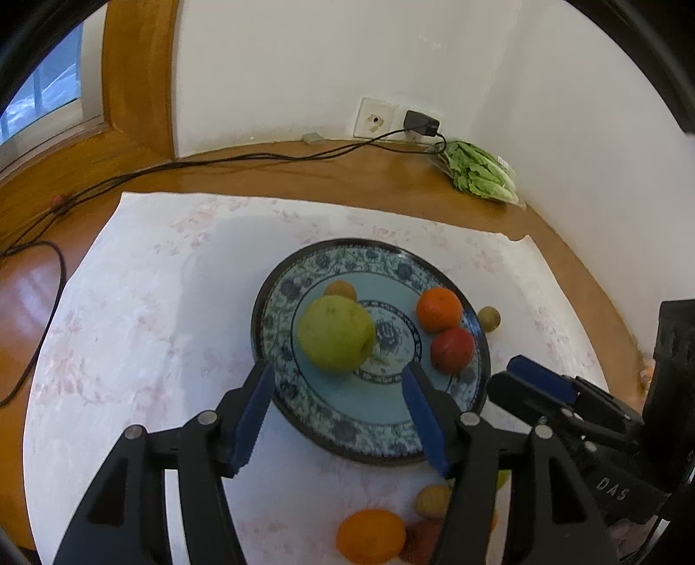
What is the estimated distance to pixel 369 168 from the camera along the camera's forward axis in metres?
0.387

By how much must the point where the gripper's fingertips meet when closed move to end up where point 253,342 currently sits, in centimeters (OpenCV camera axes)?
(-4.7, -0.9, 1.5)

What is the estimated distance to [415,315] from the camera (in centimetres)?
20.6

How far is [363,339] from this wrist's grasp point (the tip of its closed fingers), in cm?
2.3

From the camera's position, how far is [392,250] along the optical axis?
0.228 metres

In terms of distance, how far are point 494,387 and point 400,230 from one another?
0.208m

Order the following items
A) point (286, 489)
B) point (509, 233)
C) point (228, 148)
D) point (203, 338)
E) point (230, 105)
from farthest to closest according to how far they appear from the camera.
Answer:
point (509, 233) → point (228, 148) → point (230, 105) → point (203, 338) → point (286, 489)

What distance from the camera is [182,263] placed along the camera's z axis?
7.50 inches

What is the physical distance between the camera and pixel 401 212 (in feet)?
1.058

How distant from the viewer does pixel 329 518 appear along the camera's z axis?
4.32 inches

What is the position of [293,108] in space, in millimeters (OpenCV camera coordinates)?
(-70, -311, 356)

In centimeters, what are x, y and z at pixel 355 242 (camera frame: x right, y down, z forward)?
(1.5, -4.6, 22.1)

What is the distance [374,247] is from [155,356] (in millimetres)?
191

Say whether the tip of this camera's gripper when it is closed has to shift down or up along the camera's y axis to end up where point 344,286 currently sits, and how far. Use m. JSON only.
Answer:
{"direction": "up", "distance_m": 0.042}

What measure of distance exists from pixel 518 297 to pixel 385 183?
0.244 m

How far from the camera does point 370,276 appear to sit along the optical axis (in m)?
0.218

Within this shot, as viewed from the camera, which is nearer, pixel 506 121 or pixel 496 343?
pixel 496 343

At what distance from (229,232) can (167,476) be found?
0.202 metres

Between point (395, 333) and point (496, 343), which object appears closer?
point (395, 333)

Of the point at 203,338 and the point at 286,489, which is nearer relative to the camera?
the point at 286,489

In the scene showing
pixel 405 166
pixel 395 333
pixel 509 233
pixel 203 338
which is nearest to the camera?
pixel 203 338

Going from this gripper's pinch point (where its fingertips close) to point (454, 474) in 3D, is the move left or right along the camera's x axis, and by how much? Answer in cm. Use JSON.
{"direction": "right", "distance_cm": 3.5}

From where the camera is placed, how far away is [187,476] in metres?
0.048

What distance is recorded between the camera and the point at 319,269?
206 mm

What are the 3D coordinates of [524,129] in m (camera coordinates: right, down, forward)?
(0.489, -0.435, 0.458)

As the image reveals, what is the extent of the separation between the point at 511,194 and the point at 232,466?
584mm

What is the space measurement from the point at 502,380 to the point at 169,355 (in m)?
0.198
